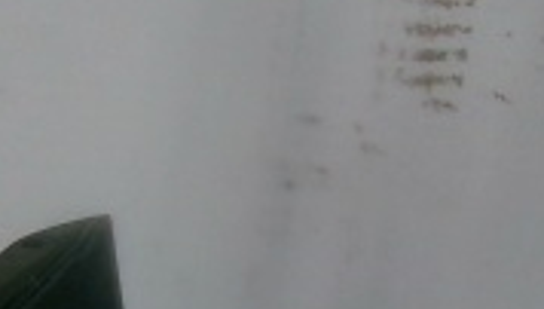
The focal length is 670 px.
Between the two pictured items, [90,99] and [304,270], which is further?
[90,99]

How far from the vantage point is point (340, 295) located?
304mm

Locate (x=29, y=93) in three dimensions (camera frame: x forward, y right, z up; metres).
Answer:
(0.349, -0.119, 0.029)

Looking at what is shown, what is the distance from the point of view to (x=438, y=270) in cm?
29.1

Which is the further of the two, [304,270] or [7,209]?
[7,209]

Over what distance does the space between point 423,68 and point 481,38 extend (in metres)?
0.028

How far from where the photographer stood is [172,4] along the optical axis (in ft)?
1.077

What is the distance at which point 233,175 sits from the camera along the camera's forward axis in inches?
12.55

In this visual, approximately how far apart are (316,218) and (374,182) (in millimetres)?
32

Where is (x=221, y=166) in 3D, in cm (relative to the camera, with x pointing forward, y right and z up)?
(32.1, -2.3, -0.6)

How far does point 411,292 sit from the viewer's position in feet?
0.966

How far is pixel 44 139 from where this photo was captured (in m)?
0.347

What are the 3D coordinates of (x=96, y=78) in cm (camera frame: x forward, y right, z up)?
(33.9, -8.4, 3.6)

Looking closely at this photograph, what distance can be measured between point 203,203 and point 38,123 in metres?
0.094

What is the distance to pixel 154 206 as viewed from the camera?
1.084 ft

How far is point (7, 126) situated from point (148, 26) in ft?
0.295

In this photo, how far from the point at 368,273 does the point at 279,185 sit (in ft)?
0.191

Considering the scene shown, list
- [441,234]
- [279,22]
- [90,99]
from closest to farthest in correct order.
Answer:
1. [441,234]
2. [279,22]
3. [90,99]

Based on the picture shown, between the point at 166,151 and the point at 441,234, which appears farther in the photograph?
the point at 166,151

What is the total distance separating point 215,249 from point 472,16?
15.9 cm

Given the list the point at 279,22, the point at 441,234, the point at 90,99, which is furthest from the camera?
the point at 90,99

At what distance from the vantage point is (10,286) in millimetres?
78

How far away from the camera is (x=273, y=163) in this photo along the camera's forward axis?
0.313 m
